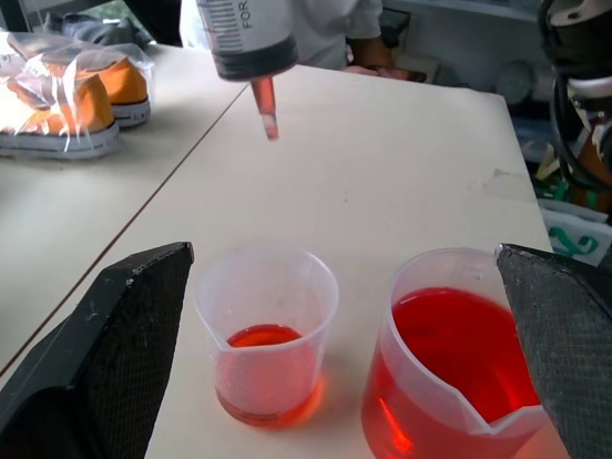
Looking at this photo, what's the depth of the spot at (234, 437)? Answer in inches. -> The camera sees the spot at (234, 437) at a depth of 10.0in.
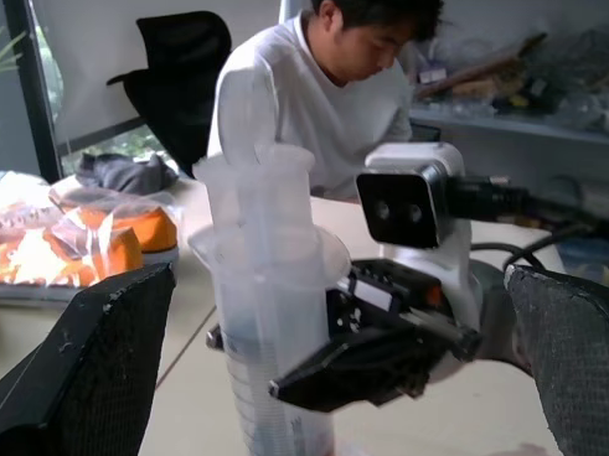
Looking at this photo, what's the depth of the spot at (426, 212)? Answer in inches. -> The camera sees the spot at (426, 212) at a depth of 9.0in.
